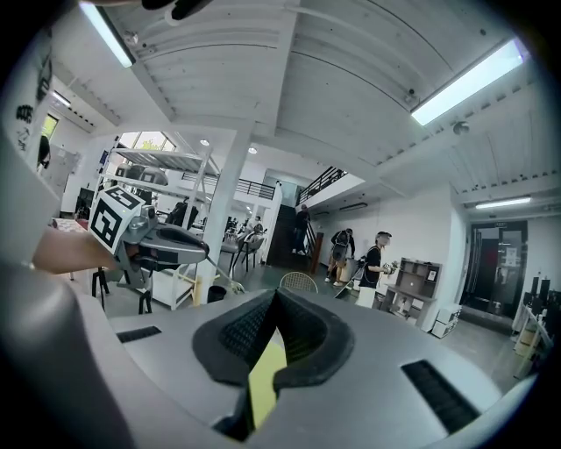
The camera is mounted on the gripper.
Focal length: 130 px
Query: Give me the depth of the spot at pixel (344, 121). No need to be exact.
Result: 1.5 m
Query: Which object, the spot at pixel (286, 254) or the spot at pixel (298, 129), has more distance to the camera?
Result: the spot at pixel (286, 254)
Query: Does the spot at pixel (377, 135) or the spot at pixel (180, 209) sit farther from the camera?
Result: the spot at pixel (377, 135)
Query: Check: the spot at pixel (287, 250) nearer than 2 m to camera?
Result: no
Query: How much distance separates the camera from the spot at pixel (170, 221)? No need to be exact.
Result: 1.1 m
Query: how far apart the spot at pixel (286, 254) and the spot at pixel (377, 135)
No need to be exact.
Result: 3.6 m
